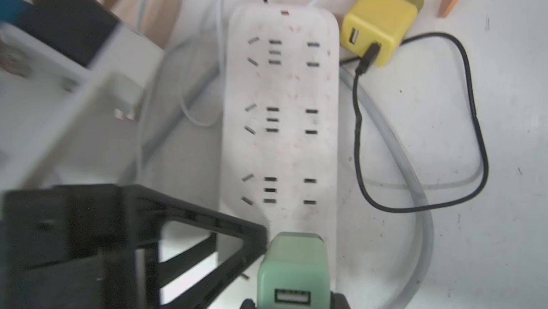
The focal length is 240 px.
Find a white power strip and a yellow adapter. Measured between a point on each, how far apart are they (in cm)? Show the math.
White power strip: pixel (281, 104), depth ≈ 15.8 cm
Yellow adapter: pixel (380, 17), depth ≈ 16.0 cm
Gap across the image ≈ 8.6 cm
Depth gap = 16.0 − 15.8 = 0.2 cm
Total distance = √(gap across the image² + depth gap²) = √(8.6² + 0.2²) = 8.6 cm
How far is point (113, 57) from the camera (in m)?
0.094
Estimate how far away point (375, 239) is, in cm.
17.0
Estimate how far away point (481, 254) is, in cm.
16.1
